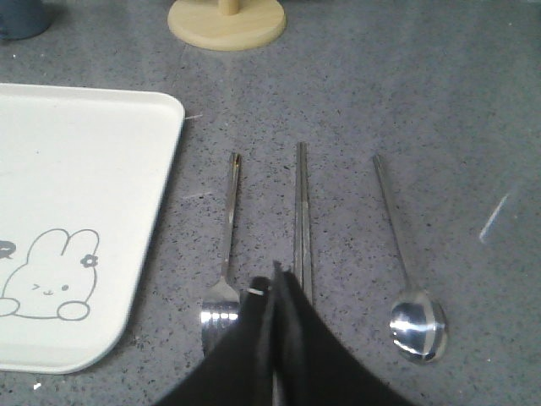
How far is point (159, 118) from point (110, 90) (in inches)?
2.33

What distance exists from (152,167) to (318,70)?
0.224 m

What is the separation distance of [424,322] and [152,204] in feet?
0.708

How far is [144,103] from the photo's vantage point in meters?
0.410

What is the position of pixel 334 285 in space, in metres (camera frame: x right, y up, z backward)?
(0.047, -0.065, -0.292)

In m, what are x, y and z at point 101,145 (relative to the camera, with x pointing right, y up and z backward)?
(-0.149, 0.043, -0.375)

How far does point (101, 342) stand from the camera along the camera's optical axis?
0.261 metres

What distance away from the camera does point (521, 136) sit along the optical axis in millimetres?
404

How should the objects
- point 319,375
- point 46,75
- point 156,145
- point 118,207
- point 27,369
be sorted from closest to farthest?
point 319,375 → point 27,369 → point 118,207 → point 156,145 → point 46,75

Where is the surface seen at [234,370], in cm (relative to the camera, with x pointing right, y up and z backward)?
(-0.6, -3.0, -7.1)

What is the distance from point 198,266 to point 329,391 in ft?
0.797

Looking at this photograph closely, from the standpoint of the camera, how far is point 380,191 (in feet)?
1.153

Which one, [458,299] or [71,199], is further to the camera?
[71,199]

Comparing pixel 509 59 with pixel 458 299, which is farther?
pixel 509 59

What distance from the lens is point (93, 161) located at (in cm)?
36.1

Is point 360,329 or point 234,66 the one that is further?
point 234,66

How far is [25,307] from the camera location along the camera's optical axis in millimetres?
274

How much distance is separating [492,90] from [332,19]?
0.715 feet

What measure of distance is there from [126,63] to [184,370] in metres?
0.344

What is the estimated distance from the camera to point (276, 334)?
9.0 cm

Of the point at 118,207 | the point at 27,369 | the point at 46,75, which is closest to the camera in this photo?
the point at 27,369

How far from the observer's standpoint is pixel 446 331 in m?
0.270

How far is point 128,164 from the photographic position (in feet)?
1.181
